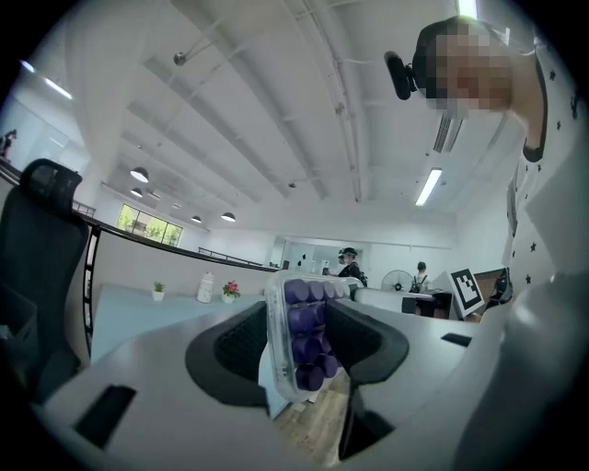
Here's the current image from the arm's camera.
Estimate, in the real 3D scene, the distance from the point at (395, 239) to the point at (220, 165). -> 18.7 feet
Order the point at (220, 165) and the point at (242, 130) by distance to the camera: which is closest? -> the point at (242, 130)
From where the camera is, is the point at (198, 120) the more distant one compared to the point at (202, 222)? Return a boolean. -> false
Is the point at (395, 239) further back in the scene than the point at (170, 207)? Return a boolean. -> false
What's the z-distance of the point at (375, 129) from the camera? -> 6.3 feet
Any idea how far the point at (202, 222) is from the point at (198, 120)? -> 16.0 feet
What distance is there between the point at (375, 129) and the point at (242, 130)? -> 9.1 feet
